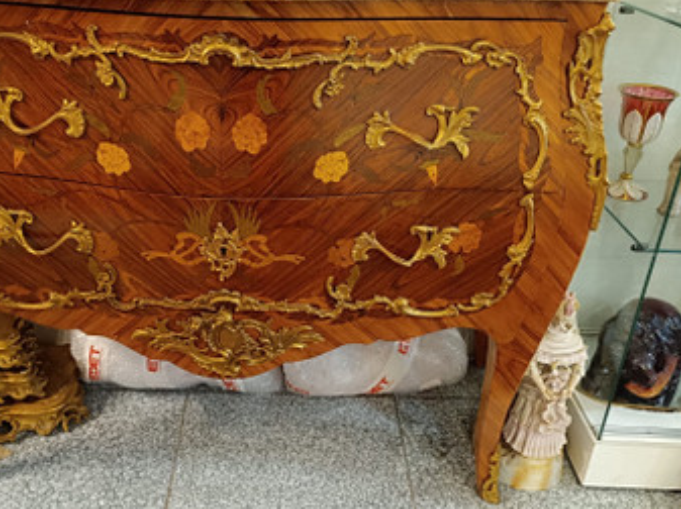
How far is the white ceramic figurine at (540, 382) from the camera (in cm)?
139.9
